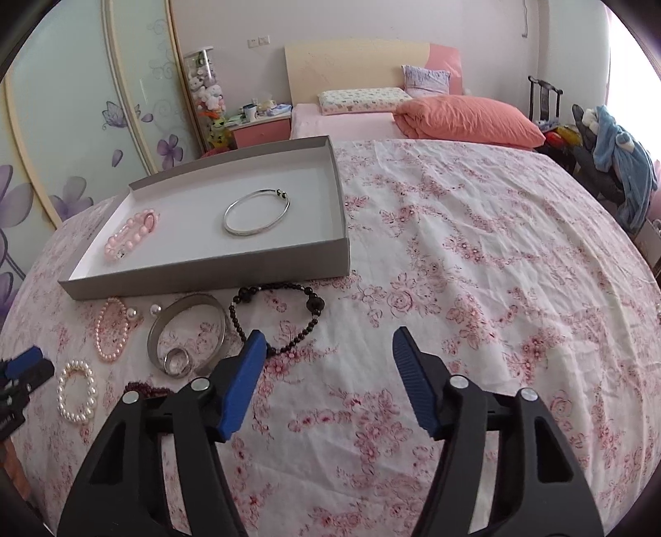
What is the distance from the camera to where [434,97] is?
1.01 metres

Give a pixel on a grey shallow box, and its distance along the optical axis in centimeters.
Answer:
(215, 273), 16.5 centimeters

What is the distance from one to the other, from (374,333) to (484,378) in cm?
7.4

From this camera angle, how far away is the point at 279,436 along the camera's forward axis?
0.11 m

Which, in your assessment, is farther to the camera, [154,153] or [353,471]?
[154,153]

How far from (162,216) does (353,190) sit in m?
0.24

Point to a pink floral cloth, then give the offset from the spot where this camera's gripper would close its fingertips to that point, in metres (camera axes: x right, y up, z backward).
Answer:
(475,269), offset (0.111, 0.036, -0.044)

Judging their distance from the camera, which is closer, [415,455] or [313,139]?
[415,455]

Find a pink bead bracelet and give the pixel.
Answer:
(130, 240)

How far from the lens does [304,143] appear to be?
0.988 feet

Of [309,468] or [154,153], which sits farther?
[154,153]

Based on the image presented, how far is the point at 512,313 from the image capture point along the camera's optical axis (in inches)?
5.64

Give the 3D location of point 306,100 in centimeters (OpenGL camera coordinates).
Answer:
(-18.9, 137.0, -175.5)

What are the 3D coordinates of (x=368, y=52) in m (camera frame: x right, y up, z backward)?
(0.311, 1.724, -1.478)

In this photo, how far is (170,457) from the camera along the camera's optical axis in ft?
0.32

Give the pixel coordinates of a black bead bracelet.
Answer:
[281, 322]

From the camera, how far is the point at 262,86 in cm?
168.1

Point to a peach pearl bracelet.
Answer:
(110,331)

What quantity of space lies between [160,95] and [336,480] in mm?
2139

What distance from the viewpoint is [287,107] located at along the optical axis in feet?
5.59

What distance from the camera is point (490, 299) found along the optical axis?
154 millimetres

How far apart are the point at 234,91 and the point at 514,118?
2054mm

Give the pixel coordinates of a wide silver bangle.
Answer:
(188, 341)
